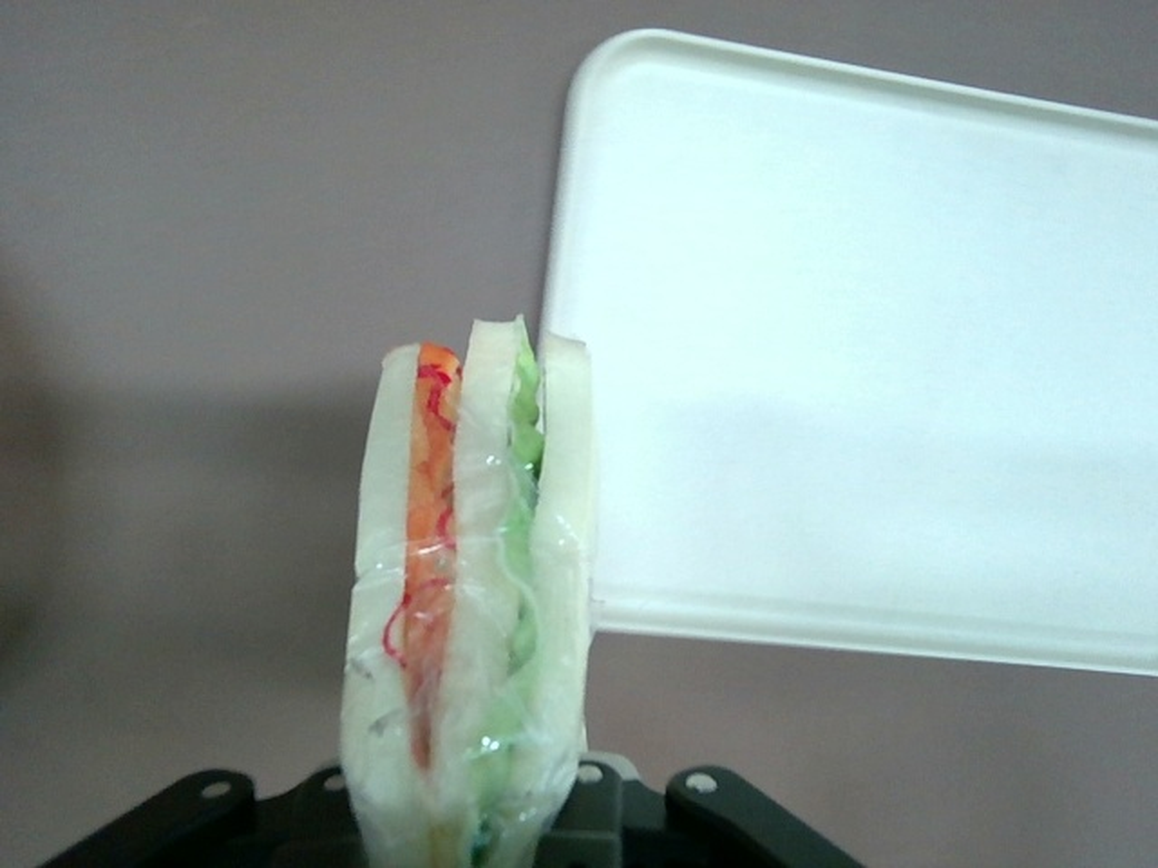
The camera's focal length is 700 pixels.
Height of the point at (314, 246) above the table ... 0.000 meters.
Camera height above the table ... 0.323 meters.
